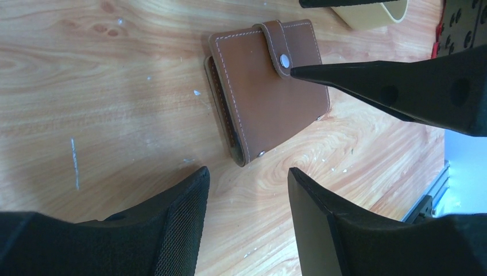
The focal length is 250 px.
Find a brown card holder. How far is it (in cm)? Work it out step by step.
Location: (271, 103)
Edge pixels: (253, 27), (284, 141)
Apparent span = sqrt((284 - 253)^2 + (141 - 27)^2) = 118 px
True span ≈ 7.8 cm
Depth = focal length * true span / apparent span = 250 * 7.8 / 118 = 16.5 cm
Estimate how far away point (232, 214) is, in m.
0.169
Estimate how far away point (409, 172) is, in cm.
41.9
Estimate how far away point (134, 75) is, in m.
0.123
